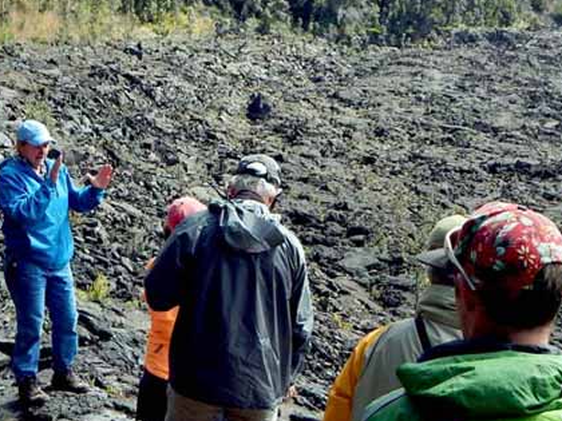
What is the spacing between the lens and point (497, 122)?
84.2 feet

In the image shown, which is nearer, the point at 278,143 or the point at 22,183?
the point at 22,183

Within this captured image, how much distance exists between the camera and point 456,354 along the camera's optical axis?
1.33 meters

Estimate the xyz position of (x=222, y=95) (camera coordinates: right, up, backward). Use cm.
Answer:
(-175, 341, -2322)

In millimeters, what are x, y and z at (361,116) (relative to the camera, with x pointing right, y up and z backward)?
(2496, 2924, -24801)

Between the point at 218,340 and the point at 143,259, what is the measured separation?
778 cm

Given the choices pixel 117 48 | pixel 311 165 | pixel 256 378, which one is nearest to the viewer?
pixel 256 378

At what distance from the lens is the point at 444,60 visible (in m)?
37.3

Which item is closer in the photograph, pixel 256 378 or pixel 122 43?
pixel 256 378

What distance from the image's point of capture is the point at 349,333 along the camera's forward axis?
10.2 m

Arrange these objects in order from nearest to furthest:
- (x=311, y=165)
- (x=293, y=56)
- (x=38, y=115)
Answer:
(x=38, y=115)
(x=311, y=165)
(x=293, y=56)

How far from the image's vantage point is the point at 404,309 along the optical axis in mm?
11553

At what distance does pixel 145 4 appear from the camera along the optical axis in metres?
32.5

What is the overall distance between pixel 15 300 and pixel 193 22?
31529 mm

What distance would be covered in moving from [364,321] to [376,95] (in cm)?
1868

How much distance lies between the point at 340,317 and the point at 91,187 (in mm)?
6497

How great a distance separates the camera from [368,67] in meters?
34.7

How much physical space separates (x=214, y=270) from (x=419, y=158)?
18503 mm

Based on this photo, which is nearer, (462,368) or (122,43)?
(462,368)

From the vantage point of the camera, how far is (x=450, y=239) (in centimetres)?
160

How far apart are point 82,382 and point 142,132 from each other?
1225 cm

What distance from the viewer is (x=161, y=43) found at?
27.9m

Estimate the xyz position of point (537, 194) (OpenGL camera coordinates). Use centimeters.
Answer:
(611, 38, -1928)
